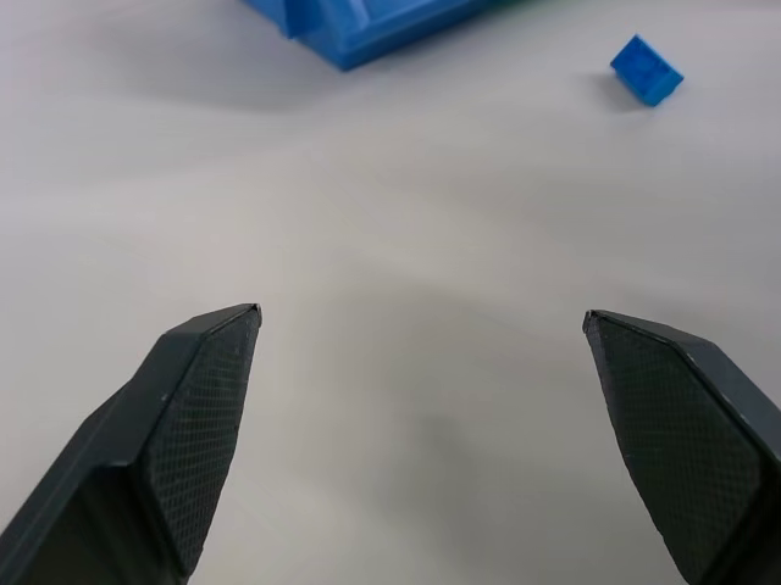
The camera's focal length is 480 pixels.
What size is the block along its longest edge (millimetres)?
Approx. 31 mm
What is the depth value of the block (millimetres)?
Approx. 209 mm
